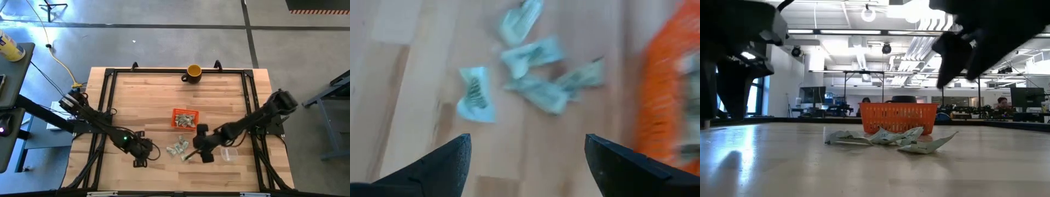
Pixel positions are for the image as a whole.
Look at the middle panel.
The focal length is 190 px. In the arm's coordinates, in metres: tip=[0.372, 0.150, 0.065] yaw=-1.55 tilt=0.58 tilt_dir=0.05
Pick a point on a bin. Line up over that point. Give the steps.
Bin: at (663, 102)
Spot straight below the gripper: (523, 145)
Gap right in the picture ≈ 0.111 m
Gap up in the picture ≈ 0.032 m
Picture right, in the arm's axes = (cos(yaw), sin(yaw)) = (cos(-1.55), sin(-1.55)) = (0.021, -1.000)
Picture up, in the arm's axes = (-sin(yaw), cos(yaw)) = (1.000, 0.021)
Move = gap right · picture right + gap up · picture up = 0.111 · (0.021, -1.000) + 0.032 · (1.000, 0.021) = (0.034, -0.110) m
Target = tip + move = (0.372, 0.150) + (0.034, -0.110) = (0.406, 0.040) m
Distance to move = √(0.034² + (-0.110)²) = 0.115 m
Lined up before the move (within 0.02 m)? 0.115 ≥ 0.02, so no
